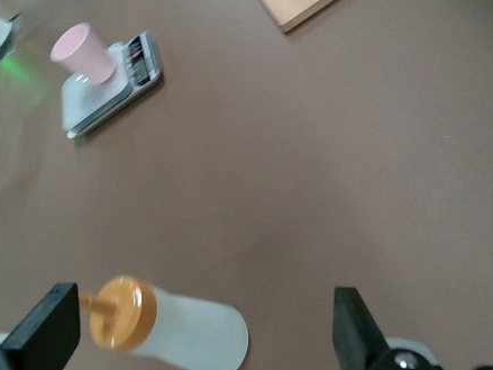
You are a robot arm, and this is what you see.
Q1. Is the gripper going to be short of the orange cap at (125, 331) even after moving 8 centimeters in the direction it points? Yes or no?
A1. Yes.

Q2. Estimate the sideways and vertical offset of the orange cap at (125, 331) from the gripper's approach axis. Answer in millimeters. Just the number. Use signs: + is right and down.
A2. -71, 99

